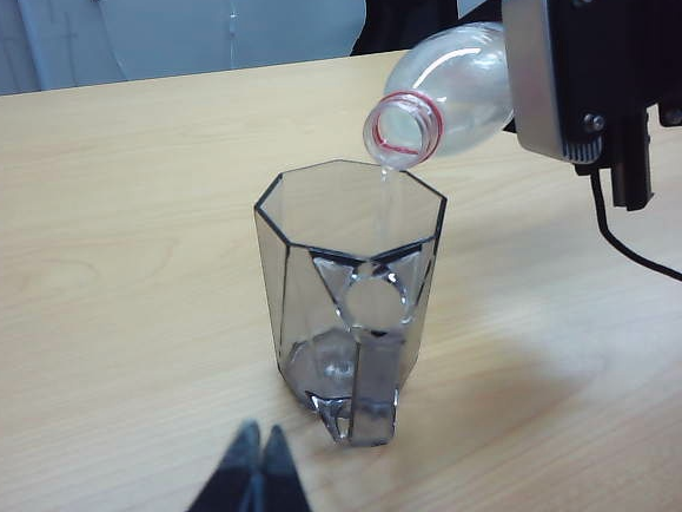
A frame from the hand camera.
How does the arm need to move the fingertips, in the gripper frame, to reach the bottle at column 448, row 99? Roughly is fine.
Right: 7cm, up: 1cm and forward: 17cm.
